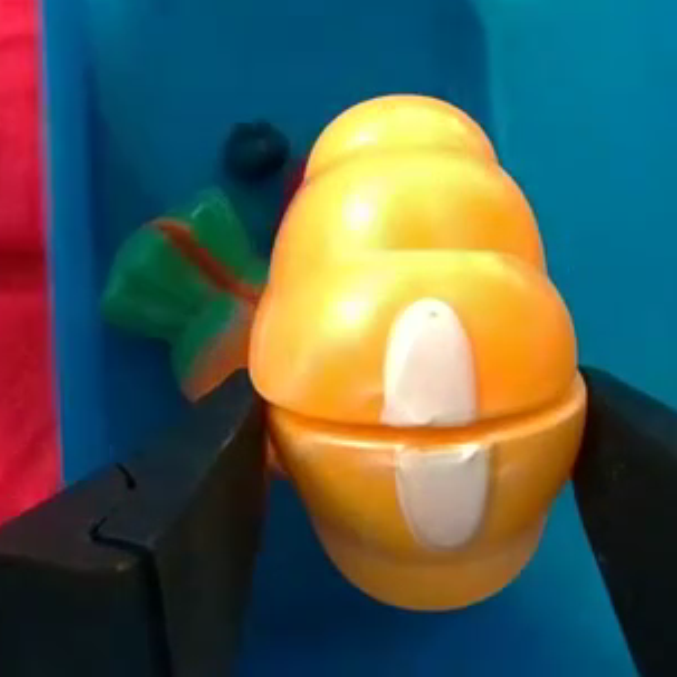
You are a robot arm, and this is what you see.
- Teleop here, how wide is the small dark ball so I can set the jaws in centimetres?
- 1.6 centimetres
